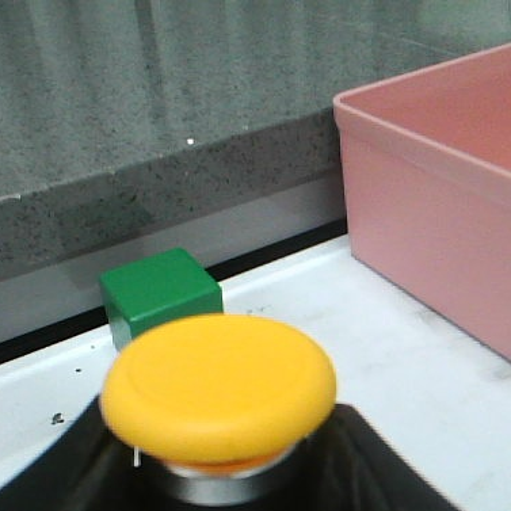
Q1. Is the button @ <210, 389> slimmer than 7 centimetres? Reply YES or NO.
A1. YES

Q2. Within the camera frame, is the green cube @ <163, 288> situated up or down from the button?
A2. up

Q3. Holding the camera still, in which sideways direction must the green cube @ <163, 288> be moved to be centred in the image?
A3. right

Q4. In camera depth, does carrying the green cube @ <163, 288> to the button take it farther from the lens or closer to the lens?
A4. closer

